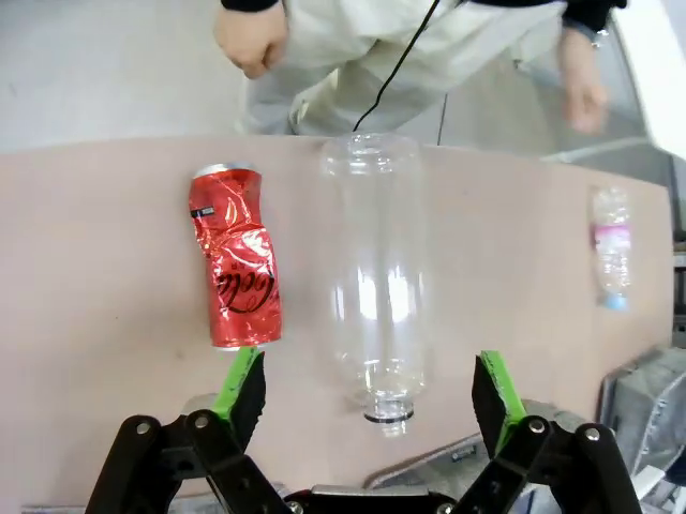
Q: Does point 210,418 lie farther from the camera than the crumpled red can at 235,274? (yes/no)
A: No.
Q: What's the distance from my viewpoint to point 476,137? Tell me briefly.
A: Roughly 148.4 centimetres.
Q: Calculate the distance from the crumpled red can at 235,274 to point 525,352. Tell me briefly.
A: Straight line: 34.1 centimetres.
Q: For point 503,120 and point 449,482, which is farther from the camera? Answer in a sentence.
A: It would be point 503,120.
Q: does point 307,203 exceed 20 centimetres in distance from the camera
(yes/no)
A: Yes.
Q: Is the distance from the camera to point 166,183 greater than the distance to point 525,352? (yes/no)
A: No.
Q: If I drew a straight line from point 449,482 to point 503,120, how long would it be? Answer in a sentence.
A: That's roughly 161.0 centimetres.
